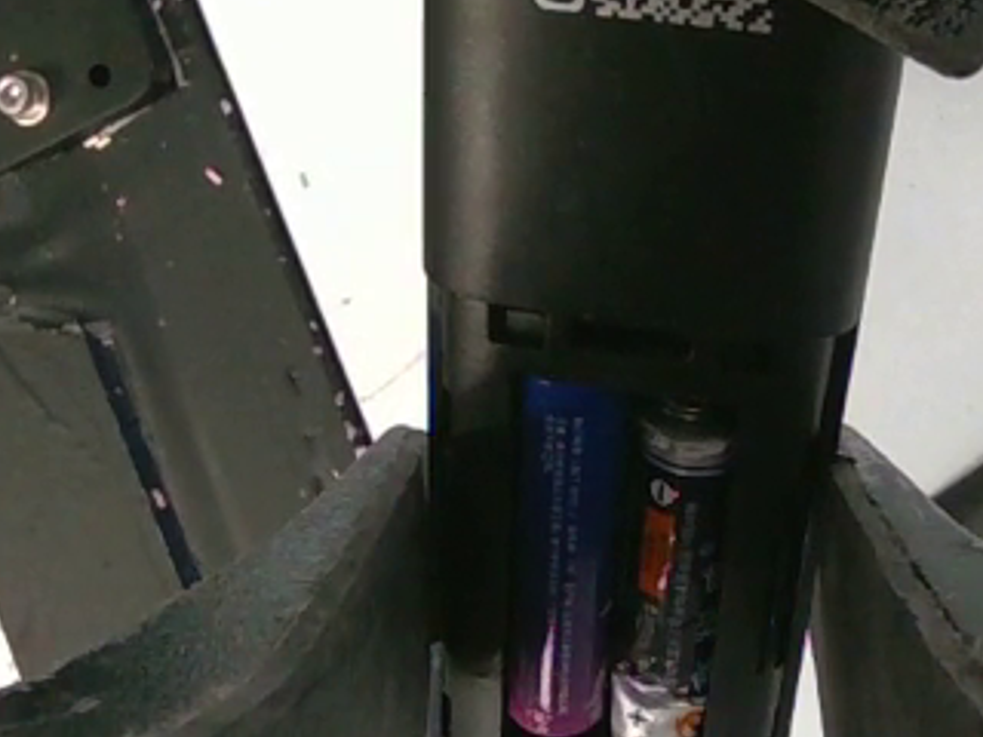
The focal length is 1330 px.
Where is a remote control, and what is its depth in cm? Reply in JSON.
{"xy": [655, 136], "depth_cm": 10.7}
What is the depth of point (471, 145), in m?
0.11
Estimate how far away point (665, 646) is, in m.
0.12
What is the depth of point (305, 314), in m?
0.33
